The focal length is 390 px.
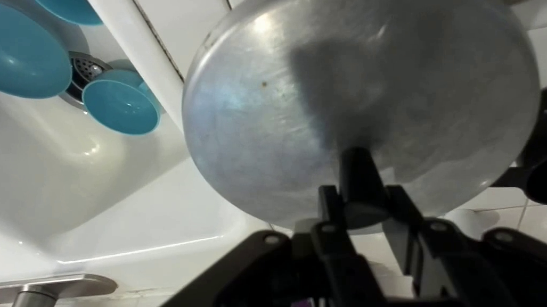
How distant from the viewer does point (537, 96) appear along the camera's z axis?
0.485 feet

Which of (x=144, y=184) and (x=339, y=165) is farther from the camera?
(x=144, y=184)

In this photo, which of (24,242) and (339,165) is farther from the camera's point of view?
(24,242)

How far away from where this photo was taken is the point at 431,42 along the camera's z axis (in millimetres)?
132

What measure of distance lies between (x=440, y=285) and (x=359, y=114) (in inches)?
2.99

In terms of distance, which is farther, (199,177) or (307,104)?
(199,177)

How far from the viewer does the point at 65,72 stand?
0.507m

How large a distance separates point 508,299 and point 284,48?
0.330ft

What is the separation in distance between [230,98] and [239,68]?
0.015 metres

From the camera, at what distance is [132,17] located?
0.857ft

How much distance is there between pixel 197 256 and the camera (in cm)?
53.0

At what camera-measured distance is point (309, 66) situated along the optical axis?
142 millimetres

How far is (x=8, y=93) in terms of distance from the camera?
1.748 ft

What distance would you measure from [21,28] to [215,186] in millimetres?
414

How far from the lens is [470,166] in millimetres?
175

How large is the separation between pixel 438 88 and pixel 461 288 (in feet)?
0.267

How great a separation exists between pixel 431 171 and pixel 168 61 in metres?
0.198

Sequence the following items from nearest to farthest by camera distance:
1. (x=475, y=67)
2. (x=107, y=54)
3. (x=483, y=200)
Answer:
(x=475, y=67), (x=483, y=200), (x=107, y=54)

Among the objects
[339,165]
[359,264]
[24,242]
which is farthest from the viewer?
[24,242]

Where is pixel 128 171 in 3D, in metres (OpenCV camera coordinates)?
(-0.232, 0.030, 0.640)

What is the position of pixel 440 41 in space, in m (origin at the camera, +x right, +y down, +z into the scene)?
(0.057, -0.038, 0.132)

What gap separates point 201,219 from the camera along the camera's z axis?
534 millimetres

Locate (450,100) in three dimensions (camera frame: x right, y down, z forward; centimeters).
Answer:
(6.9, -2.1, 14.8)
